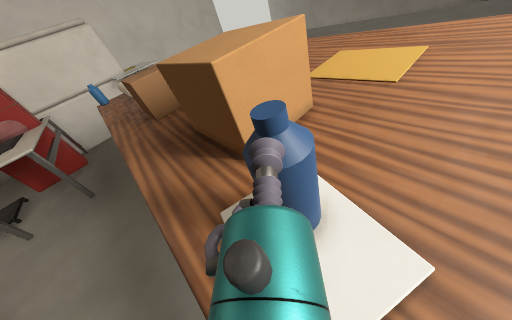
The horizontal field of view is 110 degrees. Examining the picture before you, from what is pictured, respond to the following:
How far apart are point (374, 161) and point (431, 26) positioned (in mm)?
929

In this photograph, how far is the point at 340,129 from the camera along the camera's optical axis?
49.9 centimetres

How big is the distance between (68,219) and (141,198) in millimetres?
910

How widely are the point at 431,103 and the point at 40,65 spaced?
4439 mm

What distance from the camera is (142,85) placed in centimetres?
86.0

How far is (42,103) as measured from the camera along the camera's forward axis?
283.2 cm

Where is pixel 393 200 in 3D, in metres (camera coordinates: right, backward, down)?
(0.243, -0.323, 0.072)

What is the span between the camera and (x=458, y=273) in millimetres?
234

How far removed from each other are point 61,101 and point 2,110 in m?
0.828

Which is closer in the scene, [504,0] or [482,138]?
[482,138]

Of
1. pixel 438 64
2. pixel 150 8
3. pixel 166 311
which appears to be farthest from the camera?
pixel 150 8

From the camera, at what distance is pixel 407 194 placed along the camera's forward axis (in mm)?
323

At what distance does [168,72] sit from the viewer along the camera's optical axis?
542 millimetres

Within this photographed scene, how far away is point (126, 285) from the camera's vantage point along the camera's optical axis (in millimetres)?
1270

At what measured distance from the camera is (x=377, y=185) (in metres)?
0.351

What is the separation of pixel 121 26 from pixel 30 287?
4.507m

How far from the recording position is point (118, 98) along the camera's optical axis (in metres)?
1.692

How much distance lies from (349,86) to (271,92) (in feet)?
1.169

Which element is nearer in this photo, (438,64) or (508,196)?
(508,196)

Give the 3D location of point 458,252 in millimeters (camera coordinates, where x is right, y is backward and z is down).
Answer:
(275, -248, 126)

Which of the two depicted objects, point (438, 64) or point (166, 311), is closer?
point (438, 64)

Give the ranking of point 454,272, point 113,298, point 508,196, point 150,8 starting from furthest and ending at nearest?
point 150,8
point 113,298
point 508,196
point 454,272

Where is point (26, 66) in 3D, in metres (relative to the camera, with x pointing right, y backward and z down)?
(-3.288, -2.616, -1.340)
